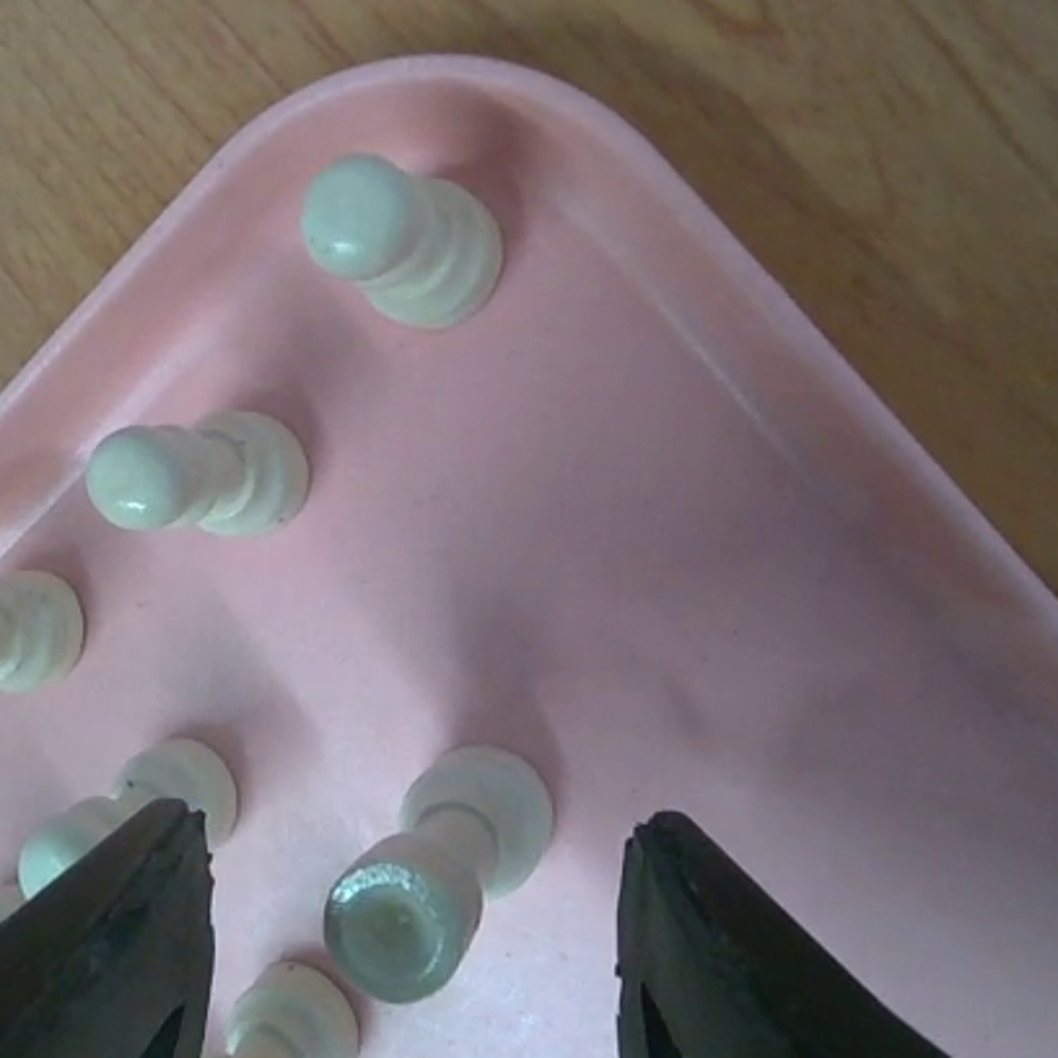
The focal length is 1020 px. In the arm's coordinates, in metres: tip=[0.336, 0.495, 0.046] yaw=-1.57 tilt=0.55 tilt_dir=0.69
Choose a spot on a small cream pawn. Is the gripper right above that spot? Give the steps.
Small cream pawn: at (16, 636)
Where the gripper would land: (424, 863)
Offset right in the picture ~ -0.061 m
Offset up in the picture ~ 0.016 m
Picture right, in the arm's axes = (cos(yaw), sin(yaw)) = (cos(-1.57), sin(-1.57)) = (0.001, -1.000)
Picture up, in the arm's axes = (-sin(yaw), cos(yaw)) = (1.000, 0.001)
Move = offset right * picture right + offset up * picture up = -0.061 * (0.001, -1.000) + 0.016 * (1.000, 0.001) = (0.016, 0.061) m
Goal = tip + move = (0.336, 0.495) + (0.016, 0.061) = (0.352, 0.556) m
Length of the move = sqrt(0.016**2 + 0.061**2) = 0.063 m
Lined up (within 0.02 m)? 0.063 >= 0.02, so no
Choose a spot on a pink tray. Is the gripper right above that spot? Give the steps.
Pink tray: at (615, 538)
Where the gripper would land: (424, 863)
Offset right in the picture ~ 0.013 m
Offset up in the picture ~ 0.030 m
Picture right, in the arm's axes = (cos(yaw), sin(yaw)) = (cos(-1.57), sin(-1.57)) = (0.001, -1.000)
Picture up, in the arm's axes = (-sin(yaw), cos(yaw)) = (1.000, 0.001)
Move = offset right * picture right + offset up * picture up = 0.013 * (0.001, -1.000) + 0.030 * (1.000, 0.001) = (0.030, -0.013) m
Goal = tip + move = (0.336, 0.495) + (0.030, -0.013) = (0.366, 0.482) m
Length of the move = sqrt(0.030**2 + (-0.013)**2) = 0.033 m
Lined up (within 0.02 m)? 0.033 >= 0.02, so no
